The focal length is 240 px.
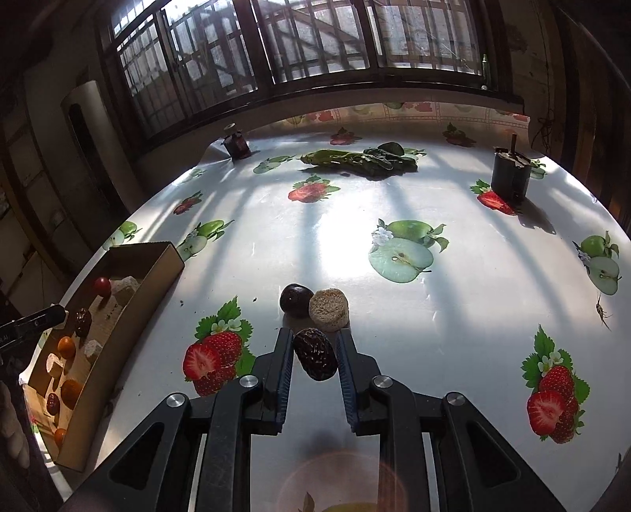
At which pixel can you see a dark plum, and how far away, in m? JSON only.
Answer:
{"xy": [295, 300], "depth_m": 0.178}

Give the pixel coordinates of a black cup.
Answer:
[510,173]

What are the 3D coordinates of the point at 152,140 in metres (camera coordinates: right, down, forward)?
(-1.348, -1.119, 1.491)

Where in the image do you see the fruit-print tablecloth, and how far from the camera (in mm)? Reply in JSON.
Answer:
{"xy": [315, 221], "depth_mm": 277}

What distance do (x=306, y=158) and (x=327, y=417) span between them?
0.390 metres

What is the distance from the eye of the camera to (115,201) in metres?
1.371

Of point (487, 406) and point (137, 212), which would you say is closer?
point (487, 406)

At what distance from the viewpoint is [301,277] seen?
21.9 centimetres

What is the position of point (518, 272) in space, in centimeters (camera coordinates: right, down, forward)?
(19.0, 0.0, 16.3)

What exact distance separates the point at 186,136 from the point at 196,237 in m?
1.439

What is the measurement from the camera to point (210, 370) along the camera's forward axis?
16.8 cm

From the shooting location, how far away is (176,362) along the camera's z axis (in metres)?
0.178

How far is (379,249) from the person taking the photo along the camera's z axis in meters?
0.222

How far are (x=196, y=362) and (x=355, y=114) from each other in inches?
23.34

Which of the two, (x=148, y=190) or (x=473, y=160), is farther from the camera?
(x=148, y=190)

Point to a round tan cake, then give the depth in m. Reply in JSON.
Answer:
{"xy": [329, 309], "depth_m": 0.164}

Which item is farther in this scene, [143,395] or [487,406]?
[143,395]

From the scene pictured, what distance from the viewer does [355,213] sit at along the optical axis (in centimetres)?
27.1

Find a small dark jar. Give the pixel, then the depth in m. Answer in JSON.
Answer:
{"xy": [236, 144], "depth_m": 0.565}

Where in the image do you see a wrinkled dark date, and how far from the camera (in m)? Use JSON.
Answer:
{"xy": [315, 358], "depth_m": 0.110}

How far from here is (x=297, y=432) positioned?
0.126m

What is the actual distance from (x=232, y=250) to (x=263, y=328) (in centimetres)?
12.3

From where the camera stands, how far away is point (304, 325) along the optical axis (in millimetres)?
181
